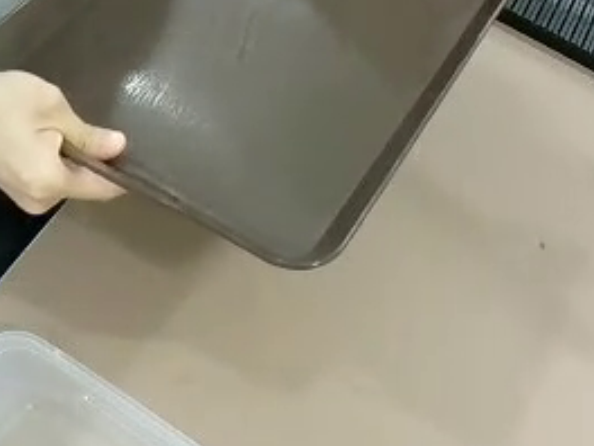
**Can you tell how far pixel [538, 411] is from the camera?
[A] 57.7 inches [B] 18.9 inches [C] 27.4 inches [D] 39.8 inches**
C

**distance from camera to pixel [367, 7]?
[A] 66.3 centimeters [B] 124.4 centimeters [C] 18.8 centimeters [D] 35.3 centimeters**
A

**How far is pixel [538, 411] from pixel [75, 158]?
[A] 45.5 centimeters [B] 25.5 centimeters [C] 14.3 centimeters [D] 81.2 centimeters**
A

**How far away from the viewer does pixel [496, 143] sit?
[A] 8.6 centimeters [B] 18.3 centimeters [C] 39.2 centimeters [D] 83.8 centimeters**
D

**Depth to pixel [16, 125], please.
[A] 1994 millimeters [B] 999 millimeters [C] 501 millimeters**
C

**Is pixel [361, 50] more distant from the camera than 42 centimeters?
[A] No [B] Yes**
B

